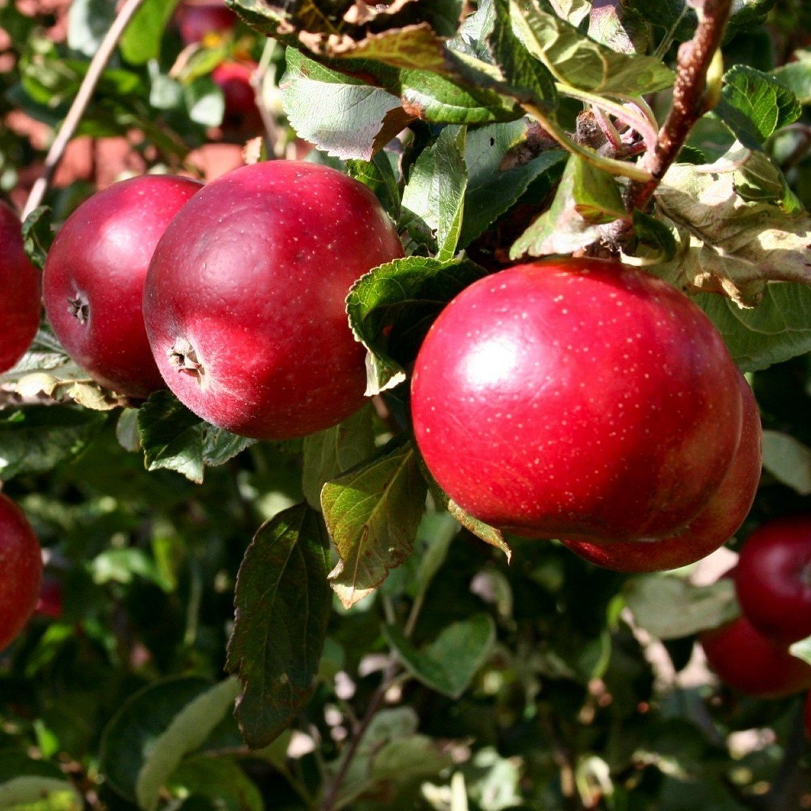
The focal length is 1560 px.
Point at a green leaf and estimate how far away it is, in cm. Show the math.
Position in the image: (279, 622)
Edge pixels: (262, 746), (296, 505)
Span in the image = sqrt((296 - 262)**2 + (746 - 505)**2) = 243 px
True span ~ 6.5 cm
Distance from the camera = focal length * true span / span in the image = 1560 * 6.5 / 243 = 41.7 cm
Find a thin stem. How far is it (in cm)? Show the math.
Position in the image: (587, 152)
Edge pixels: (522, 105), (649, 182)
Span in the image = sqrt((649 - 522)**2 + (182 - 105)**2) = 149 px
True span ~ 3.1 cm
Distance from the camera = focal length * true span / span in the image = 1560 * 3.1 / 149 = 32.5 cm
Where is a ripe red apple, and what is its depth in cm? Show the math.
Position in the image: (577, 402)
Edge pixels: (414, 376), (739, 429)
Span in the image = sqrt((739 - 414)**2 + (429 - 376)**2) = 329 px
True span ~ 6.8 cm
Distance from the camera = focal length * true span / span in the image = 1560 * 6.8 / 329 = 32.2 cm
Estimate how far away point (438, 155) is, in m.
0.38
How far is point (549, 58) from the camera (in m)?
0.33
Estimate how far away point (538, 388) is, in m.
0.32
